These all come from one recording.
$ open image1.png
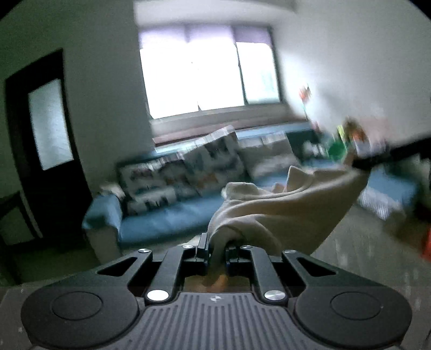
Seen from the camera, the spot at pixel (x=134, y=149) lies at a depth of 1.83 meters.
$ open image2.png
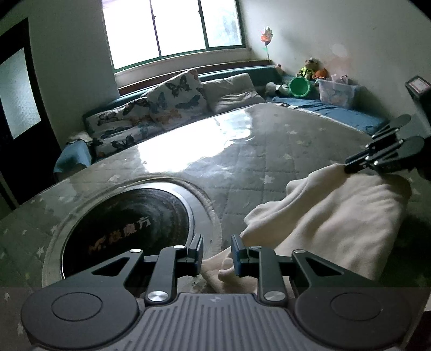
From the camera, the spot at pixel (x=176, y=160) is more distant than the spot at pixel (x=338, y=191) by 0.19 meters.
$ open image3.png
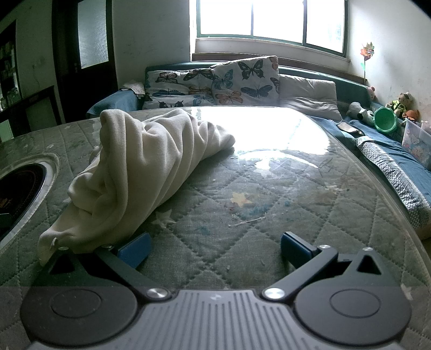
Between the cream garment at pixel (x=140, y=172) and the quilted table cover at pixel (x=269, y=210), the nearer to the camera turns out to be the cream garment.
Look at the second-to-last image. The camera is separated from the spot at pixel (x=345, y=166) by 0.27 meters.
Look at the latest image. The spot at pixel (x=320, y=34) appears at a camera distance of 1.86 meters.
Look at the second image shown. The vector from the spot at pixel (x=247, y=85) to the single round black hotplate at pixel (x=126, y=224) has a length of 2.11 meters.
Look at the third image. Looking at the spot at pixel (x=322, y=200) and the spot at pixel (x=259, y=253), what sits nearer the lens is the spot at pixel (x=259, y=253).
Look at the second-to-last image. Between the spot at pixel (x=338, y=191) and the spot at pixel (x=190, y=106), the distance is 1.78 meters.
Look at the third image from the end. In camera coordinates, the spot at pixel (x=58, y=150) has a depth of 1.90 meters.
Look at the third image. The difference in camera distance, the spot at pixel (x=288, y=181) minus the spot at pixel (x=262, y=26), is -1.70 meters.
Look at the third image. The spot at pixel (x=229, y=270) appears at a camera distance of 0.14 meters.
